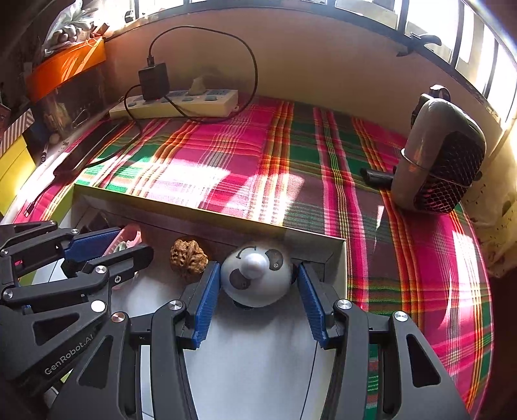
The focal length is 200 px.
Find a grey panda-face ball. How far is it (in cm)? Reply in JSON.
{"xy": [257, 271], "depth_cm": 10.8}
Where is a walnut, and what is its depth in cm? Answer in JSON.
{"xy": [189, 258], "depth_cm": 11.4}
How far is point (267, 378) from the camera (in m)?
0.09
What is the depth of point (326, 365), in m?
0.08
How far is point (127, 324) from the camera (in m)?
0.06
